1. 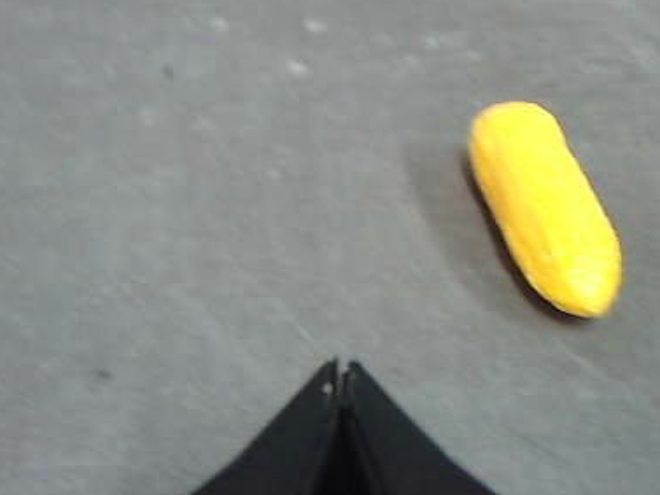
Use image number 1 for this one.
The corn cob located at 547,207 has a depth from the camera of 0.31 m.
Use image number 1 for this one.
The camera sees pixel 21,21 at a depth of 0.50 m.
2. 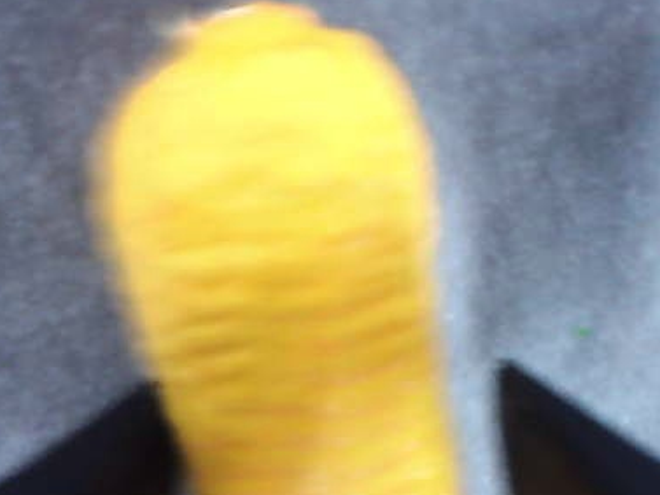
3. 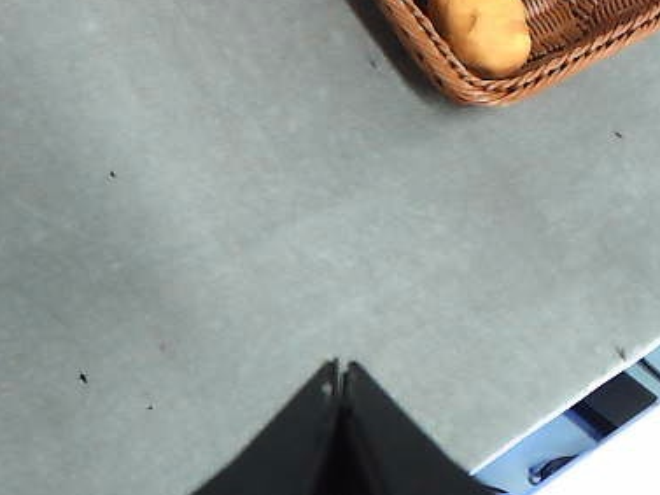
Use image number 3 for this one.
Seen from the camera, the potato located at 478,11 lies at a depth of 0.51 m.
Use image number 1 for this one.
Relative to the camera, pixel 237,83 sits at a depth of 0.45 m.
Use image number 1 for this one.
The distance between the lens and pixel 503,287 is 0.32 m.
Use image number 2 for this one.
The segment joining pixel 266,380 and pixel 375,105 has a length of 0.04 m.
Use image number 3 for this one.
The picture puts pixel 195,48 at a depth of 0.51 m.
